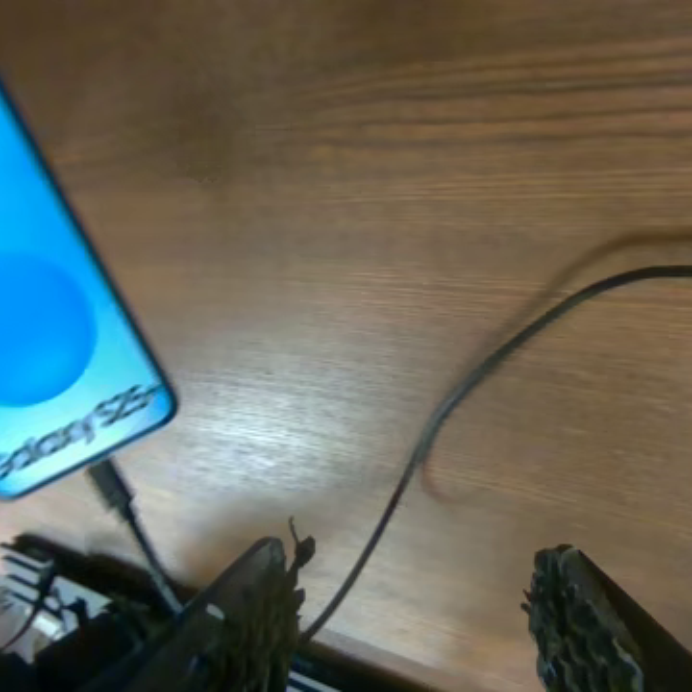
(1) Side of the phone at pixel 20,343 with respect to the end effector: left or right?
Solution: Left, no doubt.
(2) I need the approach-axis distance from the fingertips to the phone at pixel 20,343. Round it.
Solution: I'd say 5 inches.
